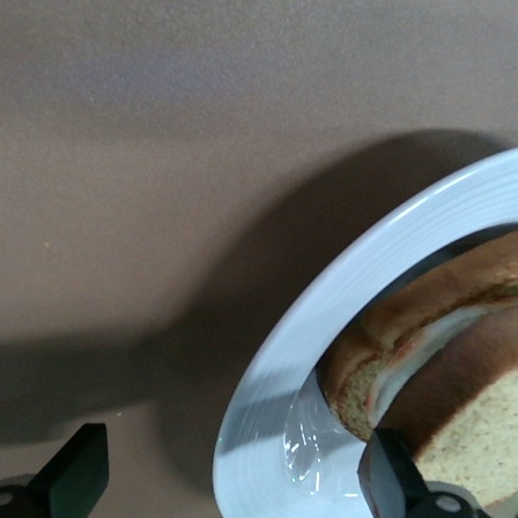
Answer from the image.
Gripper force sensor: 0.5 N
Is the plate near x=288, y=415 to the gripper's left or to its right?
right
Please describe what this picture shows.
The picture shows two dark gripper fingers near a white plate holding what appears to be a sandwich of browned bread with a pale filling, all on a brownish surface.
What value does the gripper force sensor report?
It reports 0.5 N.
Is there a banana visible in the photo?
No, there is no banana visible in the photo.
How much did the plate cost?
The price of the plate cannot be determined from the photo.
